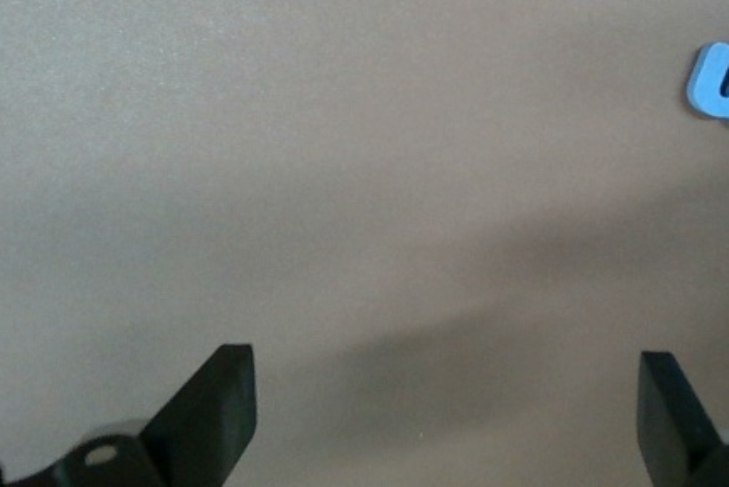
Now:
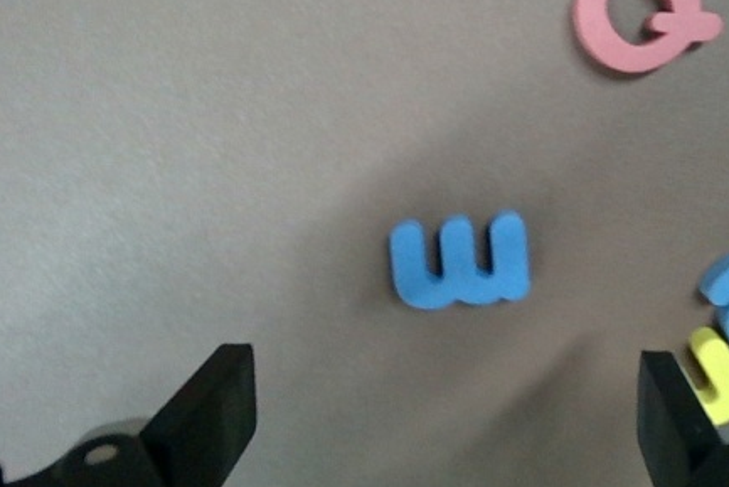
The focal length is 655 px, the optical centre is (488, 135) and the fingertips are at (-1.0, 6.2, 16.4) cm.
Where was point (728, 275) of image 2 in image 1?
out of view
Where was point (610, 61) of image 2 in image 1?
out of view
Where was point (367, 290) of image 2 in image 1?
[664, 77]
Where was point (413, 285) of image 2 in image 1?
[704, 89]
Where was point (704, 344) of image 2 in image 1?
out of view
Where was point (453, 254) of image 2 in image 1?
out of view
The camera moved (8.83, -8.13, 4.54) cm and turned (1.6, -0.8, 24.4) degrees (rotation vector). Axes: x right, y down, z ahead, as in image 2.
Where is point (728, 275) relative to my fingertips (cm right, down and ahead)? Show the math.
Same point in image 1: out of view, so can't triangulate
Depth ≈ 18.3 cm
Right of the camera = (x - centre x) × depth / focal length = (728 - 488) × 18.3 / 655 = 6.7 cm
Down from the camera = (y - centre y) × depth / focal length = (275 - 135) × 18.3 / 655 = 3.9 cm
Offset = (right, down, depth) - fingertips = (6.7, 3.9, 18.3) - (-1.0, 6.2, 16.4) = (7.7, -2.3, 1.9) cm
Between the fingers? no
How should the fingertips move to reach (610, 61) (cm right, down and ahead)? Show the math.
Same point in image 1: out of view, so can't triangulate
Depth ≈ 17.3 cm
Right of the camera = (x - centre x) × depth / focal length = (610 - 488) × 17.3 / 655 = 3.2 cm
Down from the camera = (y - centre y) × depth / focal length = (61 - 135) × 17.3 / 655 = -2.0 cm
Offset = (right, down, depth) - fingertips = (3.2, -2.0, 17.3) - (-1.0, 6.2, 16.4) = (4.2, -8.2, 0.9) cm
Between the fingers? no
